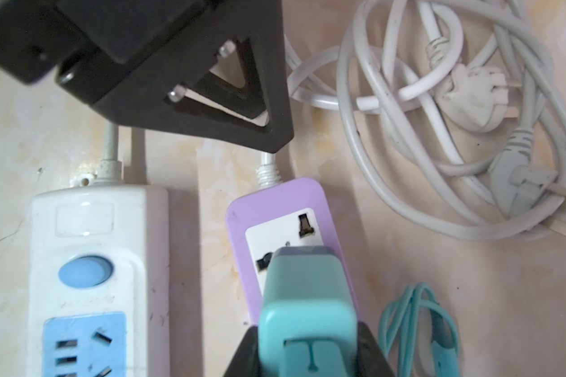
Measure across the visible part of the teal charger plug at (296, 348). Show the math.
Physical size ≈ 2.5 cm
Edges: (258, 348), (356, 348)
Size in the image = 356 - 258 = 98 px
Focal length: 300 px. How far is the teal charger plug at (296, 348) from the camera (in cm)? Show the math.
Depth = focal length · physical size / size in the image = 300 · 2.5 / 98 = 7.7 cm
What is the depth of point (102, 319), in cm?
13.2
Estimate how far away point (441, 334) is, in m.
0.163
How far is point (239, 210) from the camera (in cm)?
14.2
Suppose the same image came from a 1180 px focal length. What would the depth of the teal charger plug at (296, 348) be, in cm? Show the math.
Depth = focal length · physical size / size in the image = 1180 · 2.5 / 98 = 30.1 cm
